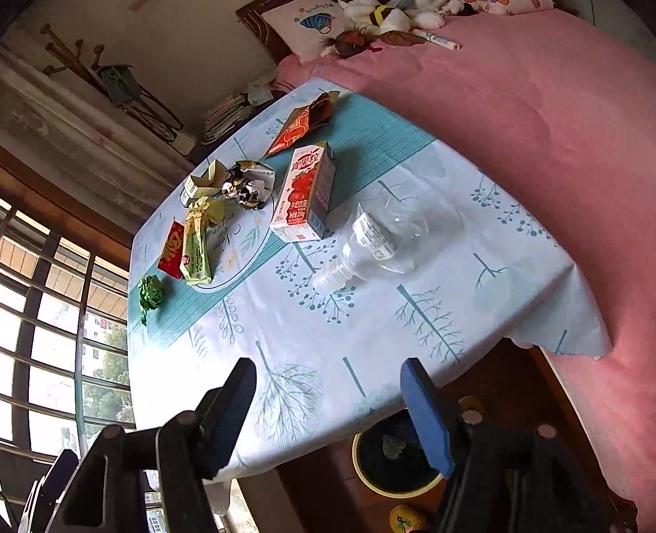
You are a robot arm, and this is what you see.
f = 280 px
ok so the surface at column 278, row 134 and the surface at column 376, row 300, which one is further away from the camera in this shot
The surface at column 278, row 134.
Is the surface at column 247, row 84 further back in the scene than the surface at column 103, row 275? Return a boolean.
True
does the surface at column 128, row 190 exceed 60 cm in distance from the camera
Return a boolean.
True
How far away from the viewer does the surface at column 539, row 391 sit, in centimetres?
I'd estimate 59.3 cm.
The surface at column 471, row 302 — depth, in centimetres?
Around 21.9 cm.
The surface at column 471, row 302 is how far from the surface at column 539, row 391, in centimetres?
Somewhere around 72.7 cm.
